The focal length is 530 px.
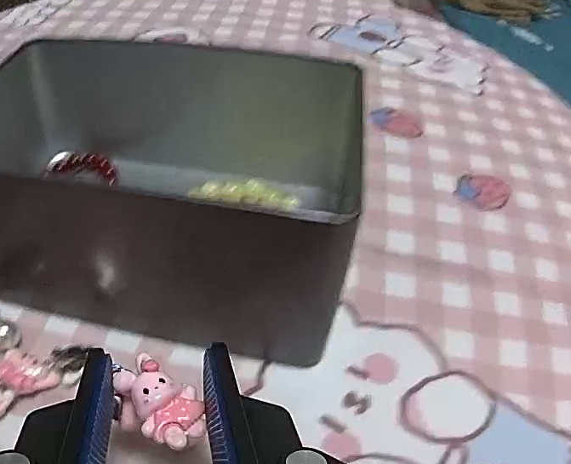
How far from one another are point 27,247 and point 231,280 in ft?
0.225

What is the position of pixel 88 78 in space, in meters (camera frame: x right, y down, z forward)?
(-0.085, -0.069, 0.215)

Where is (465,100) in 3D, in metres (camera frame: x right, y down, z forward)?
(0.123, -0.085, 0.330)

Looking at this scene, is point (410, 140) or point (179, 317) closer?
point (179, 317)

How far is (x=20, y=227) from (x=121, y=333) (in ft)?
0.178

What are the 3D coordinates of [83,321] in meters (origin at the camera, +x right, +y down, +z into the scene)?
(-0.073, 0.033, 0.182)

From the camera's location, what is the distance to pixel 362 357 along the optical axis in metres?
0.184

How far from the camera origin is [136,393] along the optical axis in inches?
4.75

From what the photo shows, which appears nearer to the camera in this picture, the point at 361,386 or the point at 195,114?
the point at 361,386

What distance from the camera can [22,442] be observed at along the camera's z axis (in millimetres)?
79

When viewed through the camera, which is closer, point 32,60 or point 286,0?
point 32,60

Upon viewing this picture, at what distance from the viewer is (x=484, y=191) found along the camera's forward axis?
0.858 feet

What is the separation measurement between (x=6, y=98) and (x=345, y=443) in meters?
0.187

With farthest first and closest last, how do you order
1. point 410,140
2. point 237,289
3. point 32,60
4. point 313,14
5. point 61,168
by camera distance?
point 313,14 > point 410,140 > point 61,168 > point 32,60 > point 237,289

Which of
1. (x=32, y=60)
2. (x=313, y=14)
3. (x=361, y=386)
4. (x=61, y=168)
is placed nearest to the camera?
(x=361, y=386)

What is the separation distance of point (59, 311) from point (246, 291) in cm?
7.6

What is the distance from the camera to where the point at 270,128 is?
0.226 m

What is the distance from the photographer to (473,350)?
0.624 feet

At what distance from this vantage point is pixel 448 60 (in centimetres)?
37.2

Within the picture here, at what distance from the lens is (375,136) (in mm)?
286

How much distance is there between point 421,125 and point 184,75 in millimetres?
150

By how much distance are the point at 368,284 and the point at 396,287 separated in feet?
0.040

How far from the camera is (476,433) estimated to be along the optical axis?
16.5 centimetres
